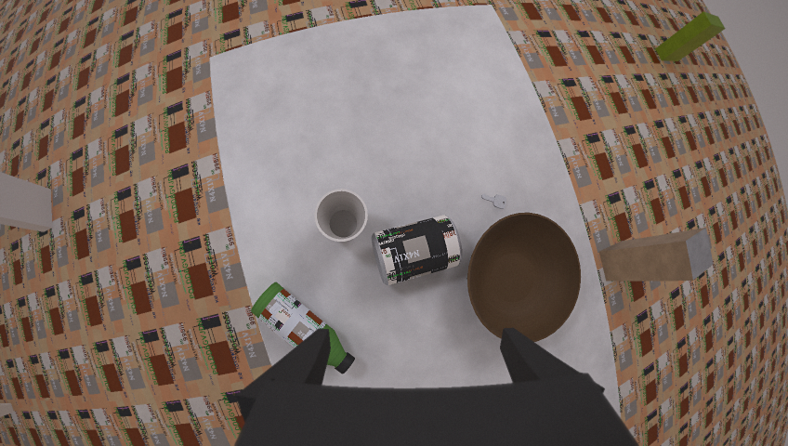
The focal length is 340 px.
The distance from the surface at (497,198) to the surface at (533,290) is 6.3 in.
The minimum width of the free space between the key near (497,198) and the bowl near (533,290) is 1.5 in.
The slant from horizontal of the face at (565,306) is 67 degrees.
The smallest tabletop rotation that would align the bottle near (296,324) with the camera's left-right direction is 39 degrees.
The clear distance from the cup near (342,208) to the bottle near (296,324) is 3.8 in.
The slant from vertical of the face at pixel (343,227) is 90 degrees.
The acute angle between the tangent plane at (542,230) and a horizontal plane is 56 degrees.
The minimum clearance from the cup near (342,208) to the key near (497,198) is 7.7 in.
